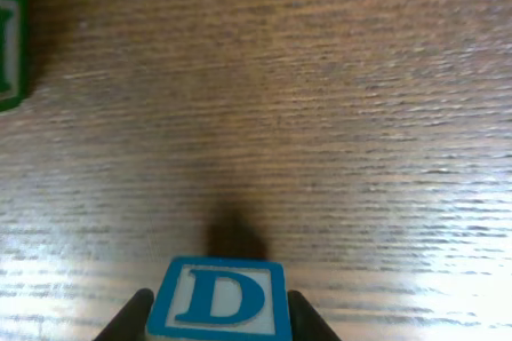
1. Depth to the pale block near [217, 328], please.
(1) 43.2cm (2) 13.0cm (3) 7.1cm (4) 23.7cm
(3)
